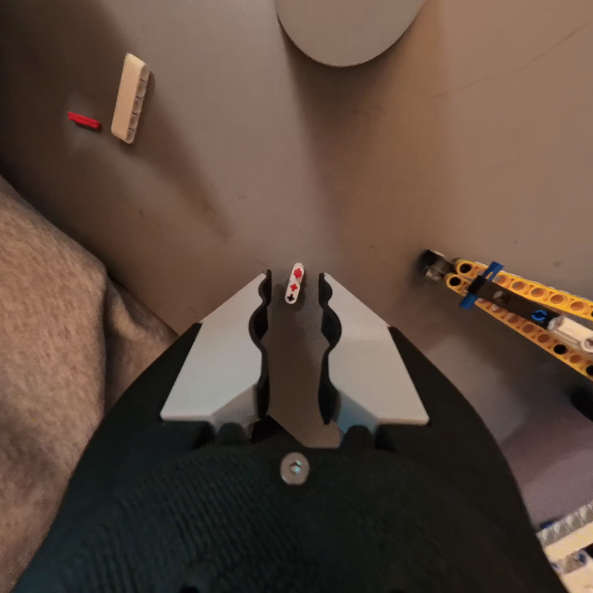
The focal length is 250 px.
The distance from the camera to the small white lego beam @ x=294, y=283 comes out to 15.8 centimeters.
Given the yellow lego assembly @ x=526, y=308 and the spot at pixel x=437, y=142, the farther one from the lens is the spot at pixel x=437, y=142.
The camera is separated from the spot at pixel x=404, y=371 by 7.5 centimeters.
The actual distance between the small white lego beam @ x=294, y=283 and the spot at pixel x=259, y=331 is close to 5.8 centimeters.
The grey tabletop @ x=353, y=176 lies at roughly 14.4 centimeters from the camera.
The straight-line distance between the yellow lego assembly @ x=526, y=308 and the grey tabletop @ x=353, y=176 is 10.6 centimeters.
